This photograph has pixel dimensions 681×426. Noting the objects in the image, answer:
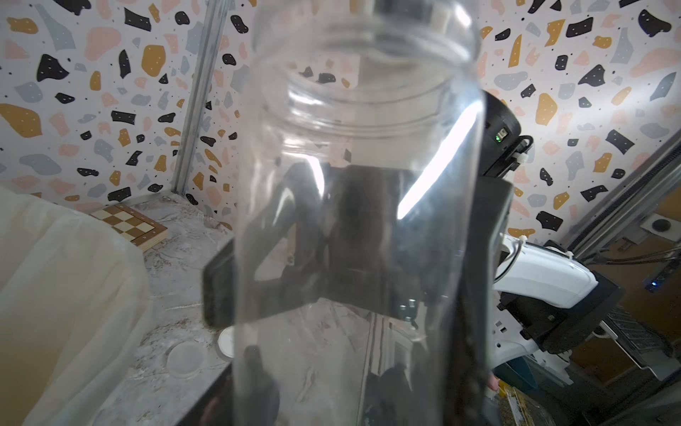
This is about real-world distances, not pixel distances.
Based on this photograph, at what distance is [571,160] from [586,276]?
37.7cm

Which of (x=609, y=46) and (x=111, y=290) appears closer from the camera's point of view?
(x=111, y=290)

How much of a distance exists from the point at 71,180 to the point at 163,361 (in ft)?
1.365

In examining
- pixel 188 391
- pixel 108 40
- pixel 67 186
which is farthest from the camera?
pixel 67 186

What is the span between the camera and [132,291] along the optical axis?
0.521 feet

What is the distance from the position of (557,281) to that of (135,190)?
901mm

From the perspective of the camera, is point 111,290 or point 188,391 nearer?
point 111,290

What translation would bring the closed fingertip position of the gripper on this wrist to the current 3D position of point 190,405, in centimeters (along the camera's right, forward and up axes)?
(-22.7, 27.5, -21.6)

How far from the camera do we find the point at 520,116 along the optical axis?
53.4 cm

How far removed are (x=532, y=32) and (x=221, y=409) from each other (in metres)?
0.733

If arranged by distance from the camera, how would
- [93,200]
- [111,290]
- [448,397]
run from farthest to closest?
[93,200] → [111,290] → [448,397]

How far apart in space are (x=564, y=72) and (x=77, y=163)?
102.7cm

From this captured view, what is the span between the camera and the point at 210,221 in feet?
2.363

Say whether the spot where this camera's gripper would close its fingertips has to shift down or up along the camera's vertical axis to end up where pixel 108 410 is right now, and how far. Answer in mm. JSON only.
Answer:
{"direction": "down", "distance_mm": 189}

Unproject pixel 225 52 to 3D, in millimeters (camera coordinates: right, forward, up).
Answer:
(-288, 617, 408)

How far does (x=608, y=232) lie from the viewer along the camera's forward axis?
507 mm

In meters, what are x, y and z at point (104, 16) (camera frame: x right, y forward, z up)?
(-0.404, 0.418, 0.336)

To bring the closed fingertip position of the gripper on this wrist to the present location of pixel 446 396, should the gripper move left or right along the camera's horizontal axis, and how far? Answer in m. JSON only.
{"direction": "right", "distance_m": 0.029}

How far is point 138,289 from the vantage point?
0.163 metres

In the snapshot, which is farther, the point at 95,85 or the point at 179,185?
the point at 179,185

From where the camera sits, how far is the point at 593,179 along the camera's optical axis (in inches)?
20.98

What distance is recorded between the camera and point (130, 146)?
0.576 m

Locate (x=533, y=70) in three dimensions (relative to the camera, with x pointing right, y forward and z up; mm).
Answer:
(418, 506, 301)

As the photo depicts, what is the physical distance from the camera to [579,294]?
297 millimetres

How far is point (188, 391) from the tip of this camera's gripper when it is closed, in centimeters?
42.5

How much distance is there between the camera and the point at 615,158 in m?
0.511

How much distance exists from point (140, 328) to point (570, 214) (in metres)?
0.798
